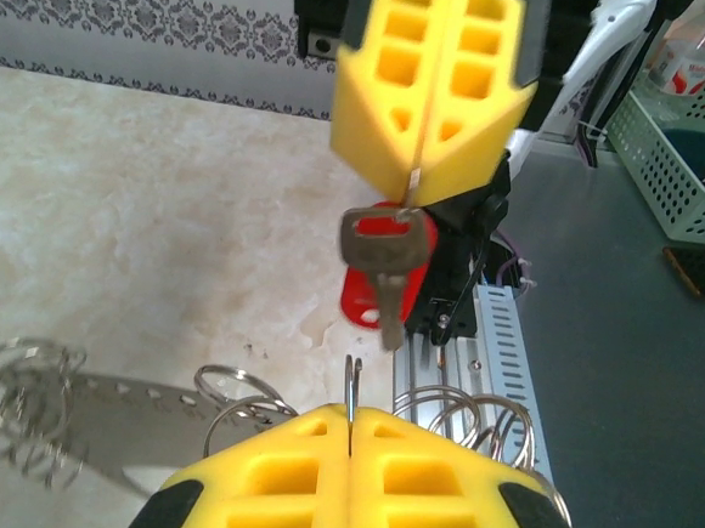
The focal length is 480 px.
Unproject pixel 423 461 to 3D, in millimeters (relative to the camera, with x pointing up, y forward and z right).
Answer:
(-30, 73, 11)

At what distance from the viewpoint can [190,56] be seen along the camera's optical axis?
0.696m

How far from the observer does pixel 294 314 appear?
0.450 metres

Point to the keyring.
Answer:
(351, 381)

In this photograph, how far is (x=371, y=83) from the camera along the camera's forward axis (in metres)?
0.116

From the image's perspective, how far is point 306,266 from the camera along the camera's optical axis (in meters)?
0.493

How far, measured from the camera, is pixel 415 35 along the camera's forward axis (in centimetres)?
12.5

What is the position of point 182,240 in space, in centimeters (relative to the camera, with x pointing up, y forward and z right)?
(2.4, 48.8, -17.4)

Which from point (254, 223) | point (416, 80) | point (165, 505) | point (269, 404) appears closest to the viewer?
point (165, 505)

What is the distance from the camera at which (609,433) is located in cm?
41.5

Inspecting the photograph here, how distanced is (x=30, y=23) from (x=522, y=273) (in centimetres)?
76.0

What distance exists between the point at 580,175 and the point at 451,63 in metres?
0.642

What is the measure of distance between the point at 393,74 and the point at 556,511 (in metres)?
0.103

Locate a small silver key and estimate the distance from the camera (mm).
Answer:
[385,248], 129 mm

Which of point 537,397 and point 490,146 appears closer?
point 490,146

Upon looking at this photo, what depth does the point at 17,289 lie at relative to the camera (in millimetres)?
420

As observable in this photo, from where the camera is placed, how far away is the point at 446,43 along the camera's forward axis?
0.120 metres

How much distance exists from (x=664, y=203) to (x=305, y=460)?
69.1cm

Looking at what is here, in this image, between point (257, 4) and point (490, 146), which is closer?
point (490, 146)
